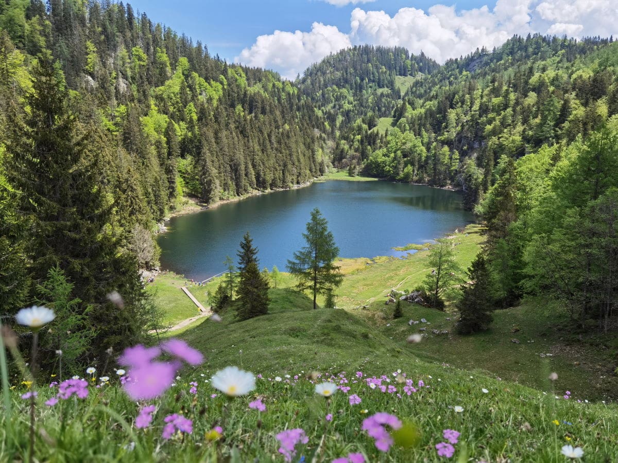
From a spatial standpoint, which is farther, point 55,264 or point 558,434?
point 55,264

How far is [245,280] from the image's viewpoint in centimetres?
3038

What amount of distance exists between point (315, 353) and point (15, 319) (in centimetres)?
1241

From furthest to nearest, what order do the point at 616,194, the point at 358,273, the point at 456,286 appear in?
the point at 358,273 → the point at 456,286 → the point at 616,194

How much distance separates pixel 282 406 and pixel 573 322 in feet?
94.5

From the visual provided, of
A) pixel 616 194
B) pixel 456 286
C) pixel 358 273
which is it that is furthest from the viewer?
pixel 358 273

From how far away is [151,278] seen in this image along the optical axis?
1832 inches

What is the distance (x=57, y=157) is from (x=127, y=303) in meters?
8.06

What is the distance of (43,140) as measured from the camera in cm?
1480

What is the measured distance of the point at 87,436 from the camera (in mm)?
1347

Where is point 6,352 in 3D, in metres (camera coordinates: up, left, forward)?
(-3.89, 9.73, 10.00)

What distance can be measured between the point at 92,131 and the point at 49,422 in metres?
63.9

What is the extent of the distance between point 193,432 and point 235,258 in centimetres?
6254

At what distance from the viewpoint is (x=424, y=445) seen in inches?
76.2

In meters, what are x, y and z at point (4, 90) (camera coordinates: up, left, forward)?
(21.21, 45.63, 46.56)

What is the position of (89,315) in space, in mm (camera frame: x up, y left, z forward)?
(-3925, 10277, 14555)

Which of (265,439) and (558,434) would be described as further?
(558,434)

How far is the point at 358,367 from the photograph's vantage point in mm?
12953

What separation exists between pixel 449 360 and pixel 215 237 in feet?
191

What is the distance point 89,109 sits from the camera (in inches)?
2653

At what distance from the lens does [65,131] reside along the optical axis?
50.3 feet

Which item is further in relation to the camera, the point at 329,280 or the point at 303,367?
the point at 329,280

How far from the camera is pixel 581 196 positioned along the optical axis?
25891 mm
